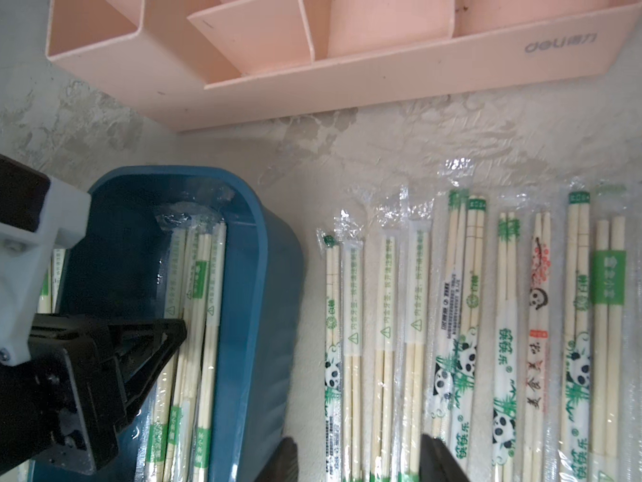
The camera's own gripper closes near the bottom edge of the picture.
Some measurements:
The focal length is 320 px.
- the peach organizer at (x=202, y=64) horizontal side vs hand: Left
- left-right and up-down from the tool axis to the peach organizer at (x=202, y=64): Left by 10.6 cm, up by 11.4 cm
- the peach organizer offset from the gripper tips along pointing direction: 18.7 cm
